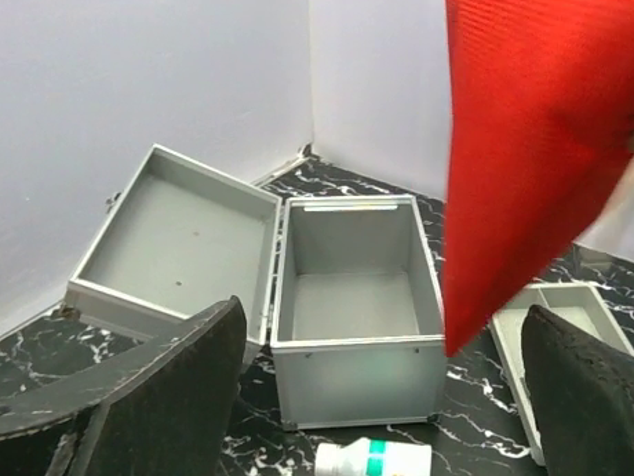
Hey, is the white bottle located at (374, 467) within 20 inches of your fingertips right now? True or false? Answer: true
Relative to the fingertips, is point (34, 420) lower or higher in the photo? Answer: lower
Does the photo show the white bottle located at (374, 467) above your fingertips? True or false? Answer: false
